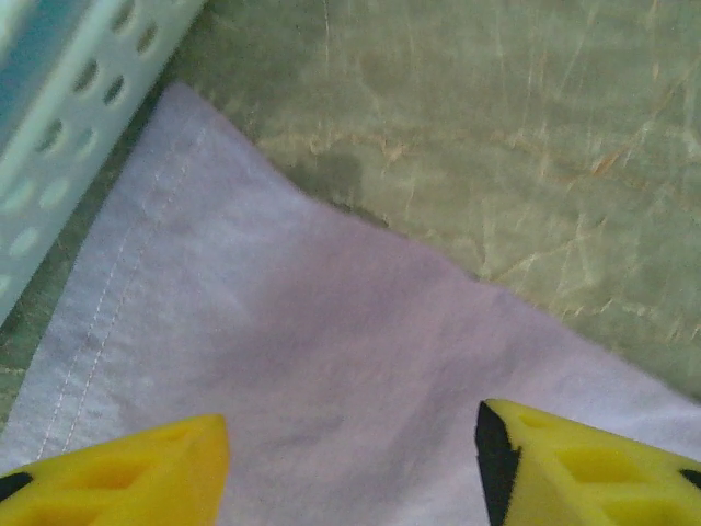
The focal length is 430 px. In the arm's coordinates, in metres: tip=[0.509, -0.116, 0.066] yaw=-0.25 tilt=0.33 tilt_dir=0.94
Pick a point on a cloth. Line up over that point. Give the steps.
Cloth: at (227, 295)
Going straight down, the gripper lands at: (333, 349)
Gap right in the picture: about -0.033 m
Gap up in the picture: about 0.019 m
Picture right, in the arm's axes = (cos(yaw), sin(yaw)) = (cos(-0.25), sin(-0.25)) = (0.969, -0.247)
Picture up, in the arm's axes = (-sin(yaw), cos(yaw)) = (0.247, 0.969)
Move = gap right * picture right + gap up * picture up = -0.033 * (0.969, -0.247) + 0.019 * (0.247, 0.969) = (-0.027, 0.027) m
New position = tip + move = (0.509, -0.116) + (-0.027, 0.027) = (0.482, -0.089) m
Length of the move = sqrt((-0.027)^2 + 0.027^2) = 0.038 m
Lined up before the move (within 0.02 m)? 0.038 >= 0.02, so no
